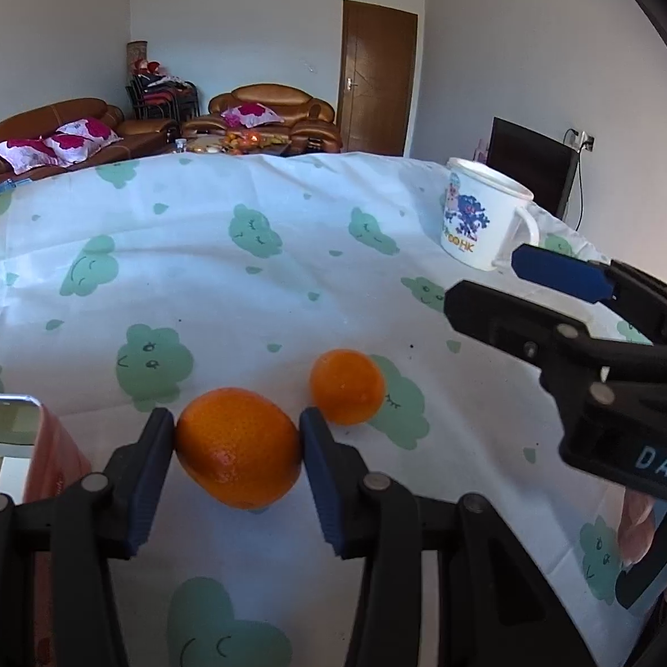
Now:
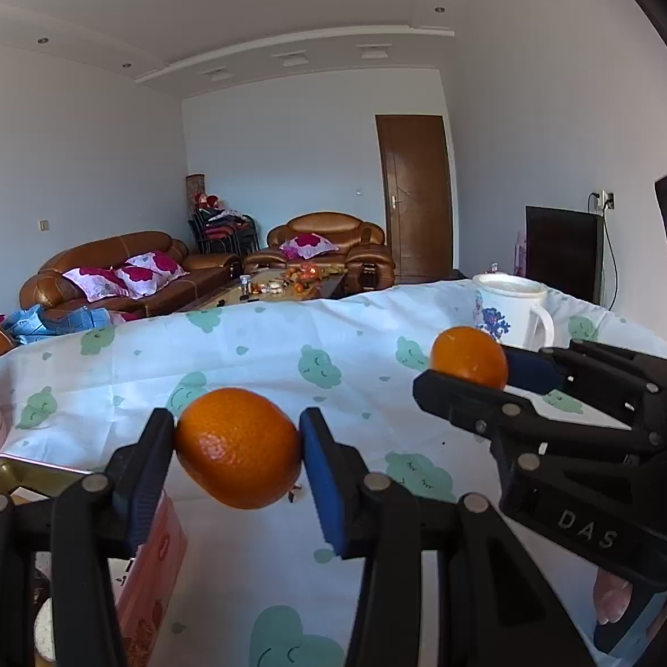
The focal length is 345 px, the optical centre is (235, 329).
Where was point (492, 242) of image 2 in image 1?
[450, 143]
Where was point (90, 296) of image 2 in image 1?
[17, 169]
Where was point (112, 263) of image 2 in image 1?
[42, 132]
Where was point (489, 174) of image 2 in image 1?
[458, 79]
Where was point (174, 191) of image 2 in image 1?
[112, 59]
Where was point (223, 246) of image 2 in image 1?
[161, 112]
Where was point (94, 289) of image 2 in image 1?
[21, 160]
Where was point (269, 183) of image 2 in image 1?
[217, 52]
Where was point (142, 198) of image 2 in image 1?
[77, 65]
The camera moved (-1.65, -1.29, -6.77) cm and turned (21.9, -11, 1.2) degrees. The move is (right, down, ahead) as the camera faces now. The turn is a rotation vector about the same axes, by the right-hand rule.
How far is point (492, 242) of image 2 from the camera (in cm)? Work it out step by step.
Match in image 1: (450, 143)
Lens distortion: too large to triangulate
Estimated depth ≈ 252.2 cm
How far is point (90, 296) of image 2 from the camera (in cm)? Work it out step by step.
Match in image 1: (17, 169)
Lens distortion: too large to triangulate
Estimated depth ≈ 221.4 cm
